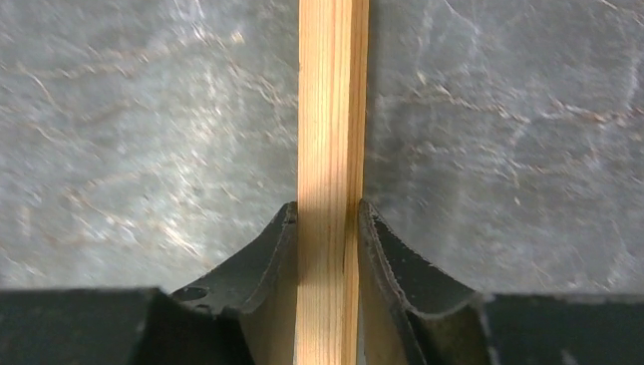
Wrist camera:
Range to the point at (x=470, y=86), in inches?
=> about 5.6 in
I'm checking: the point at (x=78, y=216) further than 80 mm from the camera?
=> yes
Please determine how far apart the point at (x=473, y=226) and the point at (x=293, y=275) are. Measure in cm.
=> about 7.0 cm
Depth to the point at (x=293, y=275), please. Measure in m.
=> about 0.120 m
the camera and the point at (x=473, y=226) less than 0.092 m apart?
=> no
